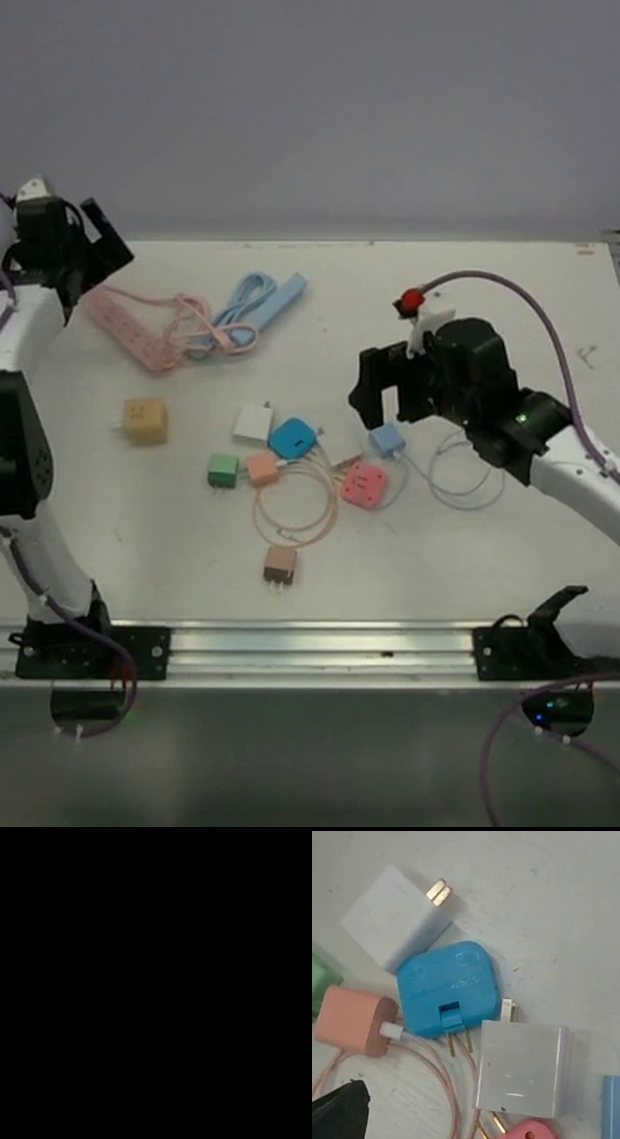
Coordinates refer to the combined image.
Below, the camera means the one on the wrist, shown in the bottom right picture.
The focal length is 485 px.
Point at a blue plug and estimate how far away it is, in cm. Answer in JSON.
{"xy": [446, 986], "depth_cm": 31.8}
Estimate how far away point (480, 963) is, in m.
0.315
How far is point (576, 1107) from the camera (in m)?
0.308
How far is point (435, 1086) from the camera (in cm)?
33.1
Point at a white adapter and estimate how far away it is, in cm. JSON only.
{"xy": [524, 1069], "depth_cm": 29.2}
